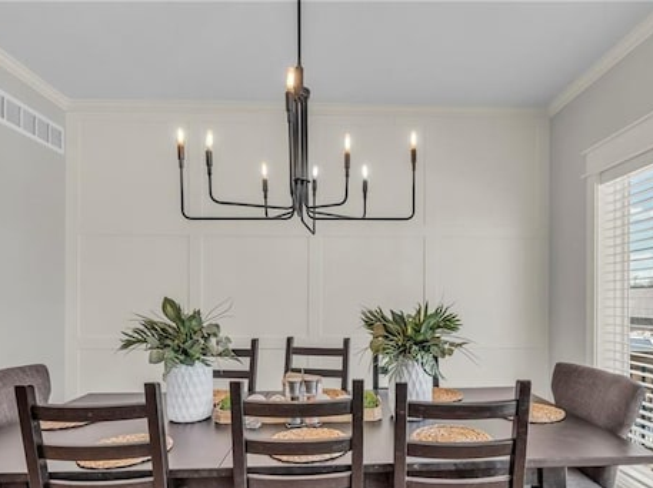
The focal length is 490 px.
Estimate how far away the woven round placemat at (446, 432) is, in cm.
173.5
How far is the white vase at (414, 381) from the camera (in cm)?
202.5
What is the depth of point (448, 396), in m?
2.344
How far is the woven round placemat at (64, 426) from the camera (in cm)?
186.4
